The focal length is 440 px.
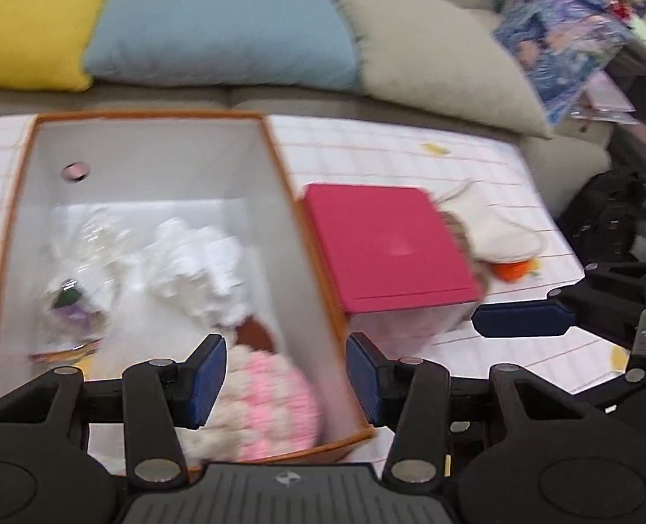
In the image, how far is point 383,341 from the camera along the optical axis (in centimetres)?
34.3

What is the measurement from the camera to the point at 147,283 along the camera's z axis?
0.289 m

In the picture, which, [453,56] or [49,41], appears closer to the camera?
[49,41]

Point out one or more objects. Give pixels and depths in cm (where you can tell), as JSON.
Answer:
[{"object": "clear crinkled wrapper", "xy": [80, 260]}, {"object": "beige cushion", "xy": [444, 55], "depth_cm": 67.2}, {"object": "blue cushion", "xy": [220, 18], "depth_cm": 54.2}, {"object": "orange-rimmed box", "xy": [16, 214], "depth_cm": 24.9}]

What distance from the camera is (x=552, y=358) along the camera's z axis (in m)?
0.459

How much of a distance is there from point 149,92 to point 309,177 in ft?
0.879

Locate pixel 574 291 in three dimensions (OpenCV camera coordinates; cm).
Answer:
(11.4, 1.4, 17.4)

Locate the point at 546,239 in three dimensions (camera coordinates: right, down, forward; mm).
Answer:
(344, -30, 605)

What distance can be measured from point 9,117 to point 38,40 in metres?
0.114

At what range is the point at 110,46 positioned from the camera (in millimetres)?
478

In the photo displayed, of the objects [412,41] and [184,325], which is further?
[412,41]

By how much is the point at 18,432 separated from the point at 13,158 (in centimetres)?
48.2

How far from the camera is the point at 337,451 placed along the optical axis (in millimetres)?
231

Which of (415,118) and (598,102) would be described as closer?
(415,118)

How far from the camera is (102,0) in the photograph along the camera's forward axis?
0.521m

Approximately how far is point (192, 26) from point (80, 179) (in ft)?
0.973

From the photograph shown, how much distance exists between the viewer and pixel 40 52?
439mm

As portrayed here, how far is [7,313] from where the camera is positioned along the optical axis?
0.721ft
